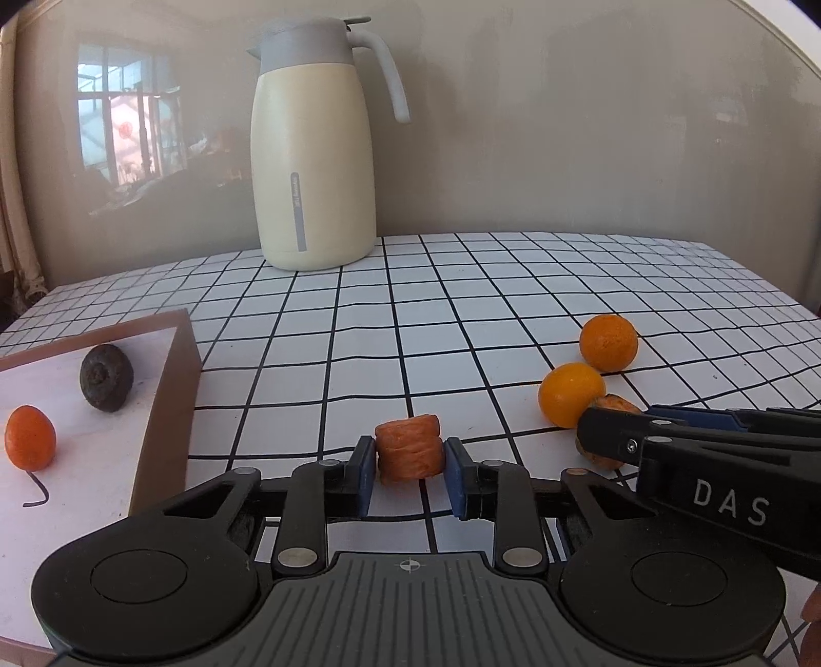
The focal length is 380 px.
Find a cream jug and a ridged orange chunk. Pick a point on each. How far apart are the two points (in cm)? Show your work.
Cream jug: pixel (313, 170), depth ≈ 32.7 cm
Ridged orange chunk: pixel (407, 449), depth ≈ 13.7 cm
Gap across the image ≈ 22.9 cm
Depth gap = 32.7 - 13.7 = 19.0 cm
Distance = √(gap across the image² + depth gap²) = √(22.9² + 19.0²) = 29.8 cm
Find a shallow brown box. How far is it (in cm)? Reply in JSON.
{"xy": [170, 389], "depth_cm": 16.4}
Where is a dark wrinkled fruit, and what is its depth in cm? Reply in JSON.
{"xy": [106, 377], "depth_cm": 18.7}
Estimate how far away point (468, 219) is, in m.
0.504
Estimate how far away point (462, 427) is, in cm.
19.4
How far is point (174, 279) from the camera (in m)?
0.390
